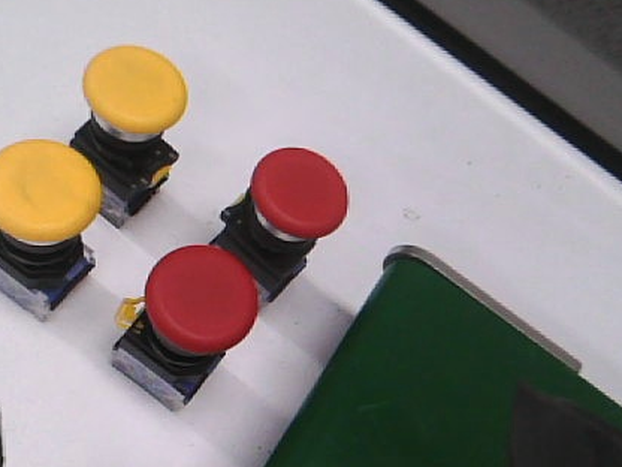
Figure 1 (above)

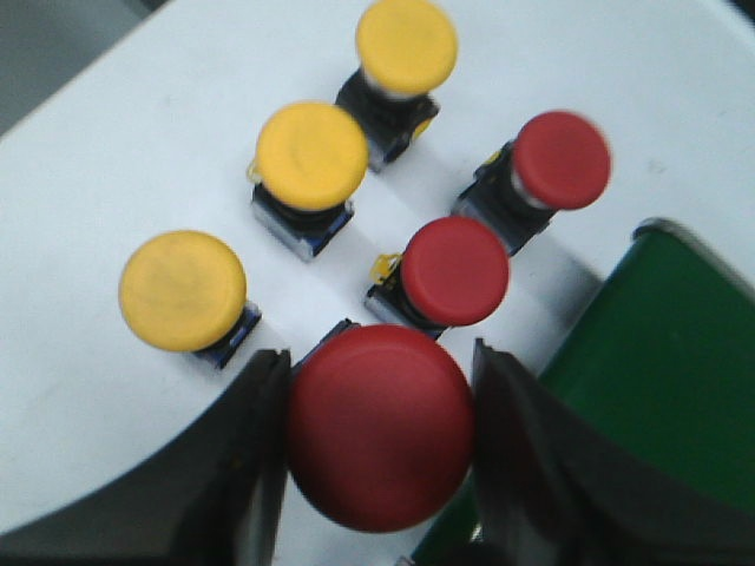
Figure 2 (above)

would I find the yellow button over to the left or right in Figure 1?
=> left
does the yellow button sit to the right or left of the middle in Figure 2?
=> left
